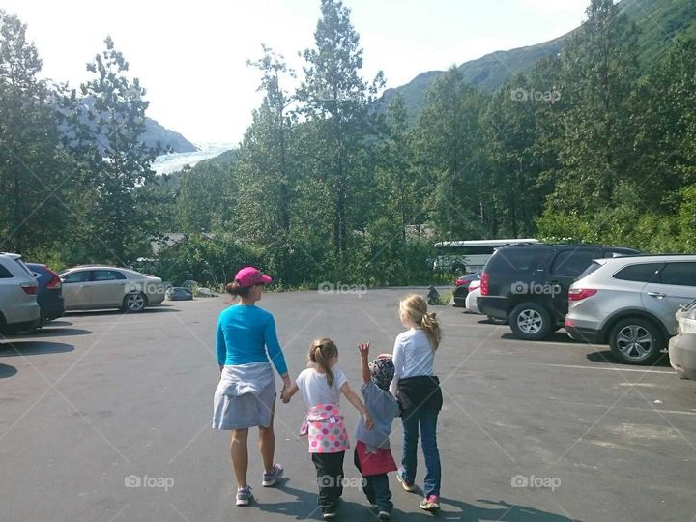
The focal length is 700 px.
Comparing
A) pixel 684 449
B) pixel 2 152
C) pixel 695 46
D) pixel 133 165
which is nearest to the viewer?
pixel 684 449

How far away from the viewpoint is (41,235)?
1358 inches

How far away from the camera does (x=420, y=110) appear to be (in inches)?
2757

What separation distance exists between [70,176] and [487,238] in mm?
44508

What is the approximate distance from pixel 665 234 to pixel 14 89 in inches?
1150

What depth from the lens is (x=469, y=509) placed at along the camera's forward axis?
5178 mm

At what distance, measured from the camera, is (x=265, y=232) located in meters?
44.9

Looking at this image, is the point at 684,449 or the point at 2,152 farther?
the point at 2,152

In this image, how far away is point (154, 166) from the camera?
41809 millimetres

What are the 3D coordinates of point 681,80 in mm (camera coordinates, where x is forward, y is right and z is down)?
(53267, 24843, -13461)

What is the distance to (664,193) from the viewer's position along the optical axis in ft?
156

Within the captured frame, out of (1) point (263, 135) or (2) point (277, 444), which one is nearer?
(2) point (277, 444)

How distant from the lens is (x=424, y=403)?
5371 mm

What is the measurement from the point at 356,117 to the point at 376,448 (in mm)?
42092

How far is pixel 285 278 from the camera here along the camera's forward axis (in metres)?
41.0

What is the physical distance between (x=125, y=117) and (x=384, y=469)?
38.4 m

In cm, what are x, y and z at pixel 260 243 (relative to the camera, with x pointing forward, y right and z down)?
(4461, -559, -114)

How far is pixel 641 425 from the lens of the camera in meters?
7.68

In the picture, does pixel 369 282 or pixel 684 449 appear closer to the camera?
pixel 684 449

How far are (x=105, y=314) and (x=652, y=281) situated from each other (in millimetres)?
16653

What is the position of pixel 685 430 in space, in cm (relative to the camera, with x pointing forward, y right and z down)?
(751, 355, 179)

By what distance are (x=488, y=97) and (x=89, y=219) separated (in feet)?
154

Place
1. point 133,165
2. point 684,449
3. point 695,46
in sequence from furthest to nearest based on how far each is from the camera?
point 695,46 → point 133,165 → point 684,449
